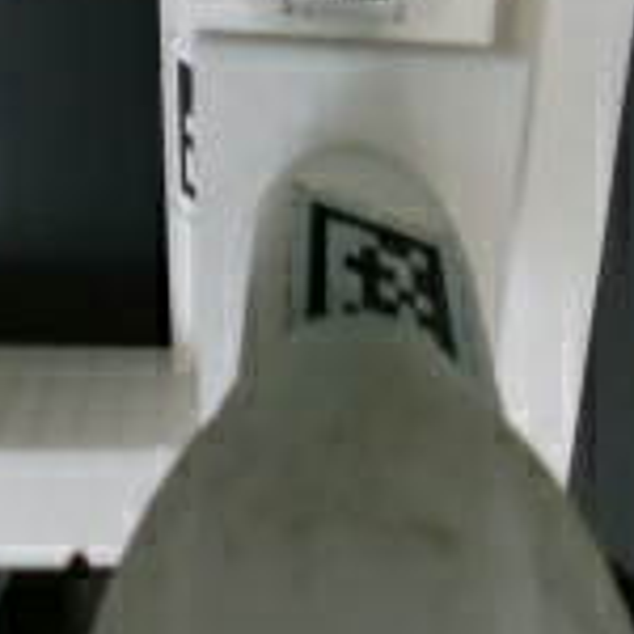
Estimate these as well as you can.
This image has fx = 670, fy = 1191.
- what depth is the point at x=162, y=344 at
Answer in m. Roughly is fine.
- ~0.19 metres
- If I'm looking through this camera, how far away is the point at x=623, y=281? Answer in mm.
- ~199 millimetres
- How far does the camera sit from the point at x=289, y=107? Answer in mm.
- ~112 millimetres
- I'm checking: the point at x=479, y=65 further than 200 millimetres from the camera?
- no
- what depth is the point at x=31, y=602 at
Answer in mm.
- ~94 millimetres
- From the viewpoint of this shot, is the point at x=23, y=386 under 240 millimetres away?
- yes
